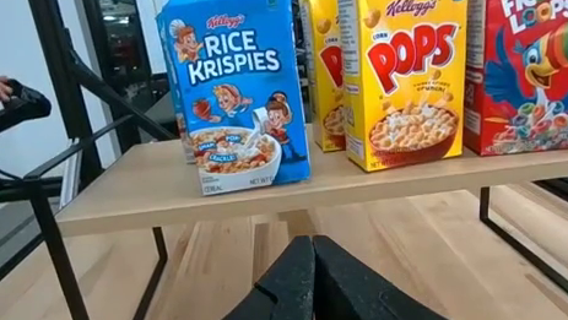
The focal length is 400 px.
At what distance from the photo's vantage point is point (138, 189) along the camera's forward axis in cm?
29.9

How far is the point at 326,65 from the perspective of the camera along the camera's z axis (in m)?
0.31

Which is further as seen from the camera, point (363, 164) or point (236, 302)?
point (236, 302)

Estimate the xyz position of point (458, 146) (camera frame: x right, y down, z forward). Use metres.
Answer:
(0.123, -0.009, 0.283)

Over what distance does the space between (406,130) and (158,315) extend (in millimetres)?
293

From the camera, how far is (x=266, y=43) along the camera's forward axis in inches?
9.71

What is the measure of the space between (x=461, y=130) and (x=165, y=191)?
8.49 inches

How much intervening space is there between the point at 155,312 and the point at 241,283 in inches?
3.60

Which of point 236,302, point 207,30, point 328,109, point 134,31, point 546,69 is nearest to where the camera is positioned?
point 207,30

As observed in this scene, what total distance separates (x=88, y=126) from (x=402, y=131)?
0.64 meters

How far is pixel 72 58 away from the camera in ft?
2.29

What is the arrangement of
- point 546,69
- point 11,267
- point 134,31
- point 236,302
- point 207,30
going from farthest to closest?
point 134,31 → point 11,267 → point 236,302 → point 546,69 → point 207,30

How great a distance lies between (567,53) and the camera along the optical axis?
10.16 inches

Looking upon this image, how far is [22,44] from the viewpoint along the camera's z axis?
229.4cm

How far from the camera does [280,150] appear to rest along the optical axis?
26.1cm

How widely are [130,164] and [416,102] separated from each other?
0.25 m

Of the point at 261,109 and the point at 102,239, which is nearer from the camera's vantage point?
the point at 261,109

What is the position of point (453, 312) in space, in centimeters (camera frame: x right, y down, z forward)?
(14.9, 13.4, 34.2)

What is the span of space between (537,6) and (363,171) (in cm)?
14.7

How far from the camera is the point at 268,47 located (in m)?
0.25

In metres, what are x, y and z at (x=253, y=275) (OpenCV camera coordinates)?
(-0.034, 0.128, 0.432)

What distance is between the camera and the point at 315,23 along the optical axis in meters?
0.31

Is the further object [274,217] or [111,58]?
[111,58]
